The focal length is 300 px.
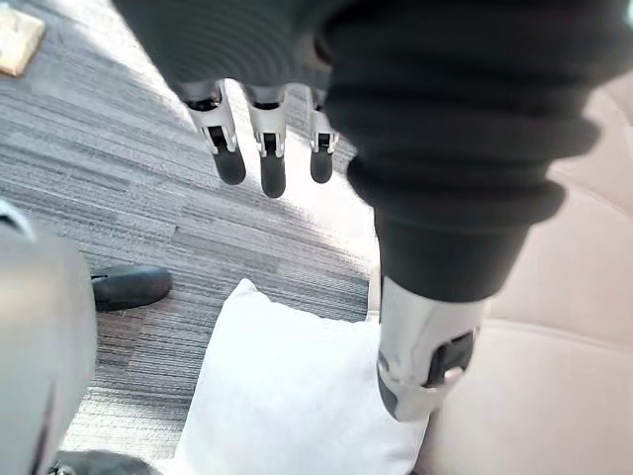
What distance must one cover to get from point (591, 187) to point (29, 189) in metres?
0.837

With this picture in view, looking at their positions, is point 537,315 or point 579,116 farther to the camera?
point 537,315

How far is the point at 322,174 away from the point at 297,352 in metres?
0.289

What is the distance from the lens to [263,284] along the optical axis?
61.8 centimetres

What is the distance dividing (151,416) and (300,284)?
0.343 m

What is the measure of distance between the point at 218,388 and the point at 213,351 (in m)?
0.064

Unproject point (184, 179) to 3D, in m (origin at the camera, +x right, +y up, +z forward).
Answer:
(-0.281, 0.134, 0.599)

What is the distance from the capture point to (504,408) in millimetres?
332

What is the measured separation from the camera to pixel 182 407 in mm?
515

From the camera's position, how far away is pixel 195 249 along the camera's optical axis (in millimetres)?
579

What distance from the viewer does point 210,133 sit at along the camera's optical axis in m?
0.147

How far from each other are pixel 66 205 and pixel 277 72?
613 millimetres

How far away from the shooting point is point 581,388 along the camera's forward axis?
1.051 feet

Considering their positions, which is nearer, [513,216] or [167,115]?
[513,216]

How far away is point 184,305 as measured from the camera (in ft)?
1.803

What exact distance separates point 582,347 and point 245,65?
1.412 feet

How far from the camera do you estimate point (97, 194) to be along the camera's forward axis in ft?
1.737

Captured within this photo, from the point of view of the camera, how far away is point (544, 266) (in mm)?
359

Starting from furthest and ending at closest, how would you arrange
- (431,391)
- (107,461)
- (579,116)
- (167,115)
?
1. (167,115)
2. (107,461)
3. (431,391)
4. (579,116)

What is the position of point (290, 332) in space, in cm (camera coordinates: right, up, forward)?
(-5.0, -12.5, 43.3)

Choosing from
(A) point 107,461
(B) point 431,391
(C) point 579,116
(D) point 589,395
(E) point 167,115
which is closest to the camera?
(C) point 579,116

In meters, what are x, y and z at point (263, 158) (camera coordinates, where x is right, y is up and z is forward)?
(-0.036, 0.051, 0.174)

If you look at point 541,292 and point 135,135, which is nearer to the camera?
point 541,292
